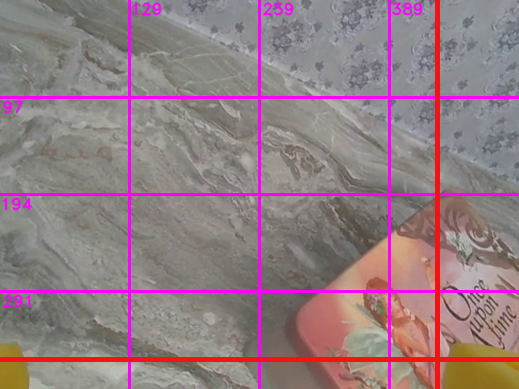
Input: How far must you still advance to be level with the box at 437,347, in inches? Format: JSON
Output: {"result_in": 6}
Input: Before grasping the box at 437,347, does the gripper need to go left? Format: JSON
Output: {"result": false}
